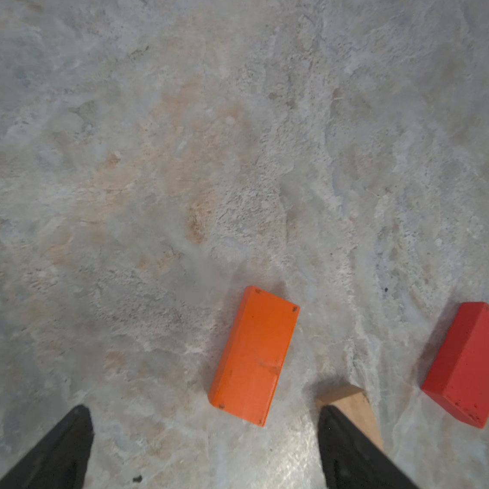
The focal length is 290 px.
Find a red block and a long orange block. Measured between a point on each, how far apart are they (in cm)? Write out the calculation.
Red block: at (473, 361), depth ≈ 16.5 cm
Long orange block: at (245, 381), depth ≈ 14.7 cm
Difference in the image plane ≈ 13.2 cm
Depth difference = 16.5 - 14.7 = 1.8 cm
Straight-line distance = √(difference in the image plane² + depth difference²) = √(13.2² + 1.8²) = 13.3 cm
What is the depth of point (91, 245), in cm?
16.1
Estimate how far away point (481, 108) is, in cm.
21.2
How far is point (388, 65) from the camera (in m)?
0.207
